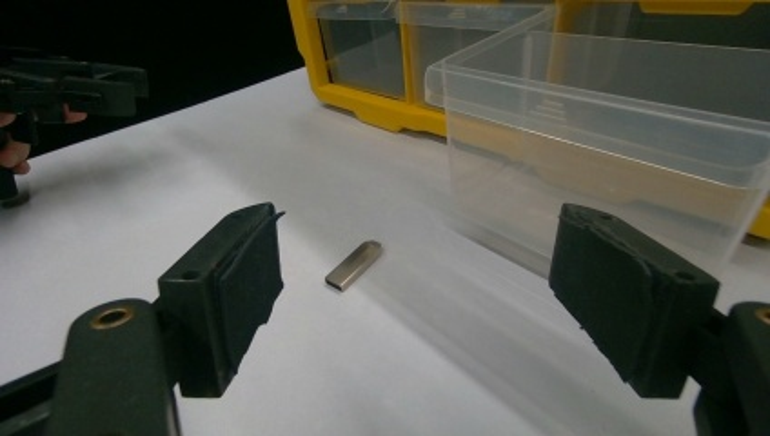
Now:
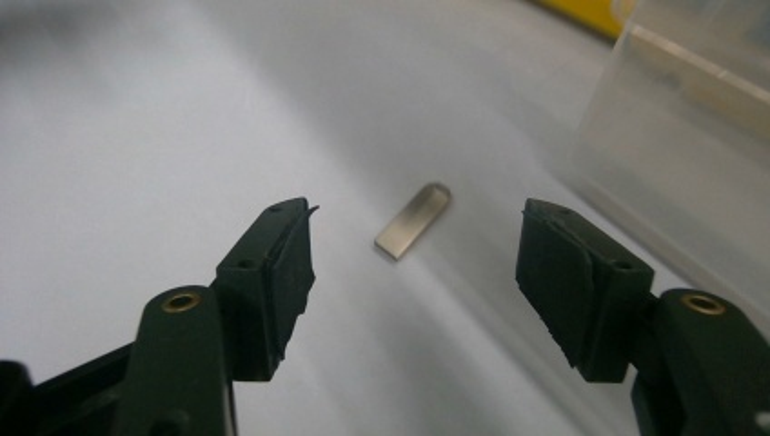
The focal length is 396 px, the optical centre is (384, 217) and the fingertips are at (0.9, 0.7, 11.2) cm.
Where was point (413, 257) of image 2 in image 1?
[355, 288]
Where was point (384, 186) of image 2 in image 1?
[331, 245]
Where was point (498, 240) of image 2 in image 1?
[422, 274]
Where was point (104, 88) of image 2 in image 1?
[132, 208]
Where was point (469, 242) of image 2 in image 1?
[396, 274]
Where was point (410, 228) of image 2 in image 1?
[352, 268]
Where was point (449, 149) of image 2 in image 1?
[381, 221]
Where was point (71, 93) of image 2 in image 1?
[106, 214]
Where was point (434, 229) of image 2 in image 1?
[371, 270]
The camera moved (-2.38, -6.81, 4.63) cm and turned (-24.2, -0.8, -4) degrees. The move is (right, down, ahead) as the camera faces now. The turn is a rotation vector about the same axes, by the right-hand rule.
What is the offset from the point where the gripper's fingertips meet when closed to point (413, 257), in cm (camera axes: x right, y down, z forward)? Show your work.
Same point in image 1: (355, 288)
Lens distortion: small
Corrected for the turn = (355, 288) rotated by (24.2, 0.8, 4) degrees = (361, 116)
Shift in y = 116 - 257 = -141 px
Pixels from centre = 116 - 217 = -101 px
Depth = (focal length · move down - pixels from centre · move ahead) / shift = (396 · (-6.81) - (-101) · 4.63) / (-141) = (-2696.76 - (-467.63)) / (-141) = -2229.13 / (-141) = 15.8 cm
Right of the camera = (x - centre x) · depth / focal length = (413 - 384) · 15.8 / 396 = 1.2 cm
Down from the camera = (y - centre y) · depth / focal length = (257 - 217) · 15.8 / 396 = 1.6 cm
From the fingertips = (right, down, depth) - fingertips = (1.2, 1.6, 15.8) - (0.9, 0.7, 11.2) = (0.3, 0.9, 4.6) cm
Is that point where the fingertips would close? no
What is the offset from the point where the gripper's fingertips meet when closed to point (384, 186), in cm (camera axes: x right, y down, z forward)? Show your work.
Same point in image 1: (331, 245)
Lens distortion: small
Corrected for the turn = (331, 245) rotated by (24.2, 0.8, 4) degrees = (338, 68)
Shift in y = 68 - 186 = -118 px
Pixels from centre = 68 - 217 = -149 px
Depth = (focal length · move down - pixels from centre · move ahead) / shift = (396 · (-6.81) - (-149) · 4.63) / (-118) = (-2696.76 - (-689.87)) / (-118) = -2006.89 / (-118) = 17.0 cm
Right of the camera = (x - centre x) · depth / focal length = (384 - 384) · 17.0 / 396 = 0.0 cm
Down from the camera = (y - centre y) · depth / focal length = (186 - 217) · 17.0 / 396 = -1.3 cm
From the fingertips = (right, down, depth) - fingertips = (0.0, -1.3, 17.0) - (0.9, 0.7, 11.2) = (-0.9, -2.0, 5.8) cm
Is that point where the fingertips would close? no
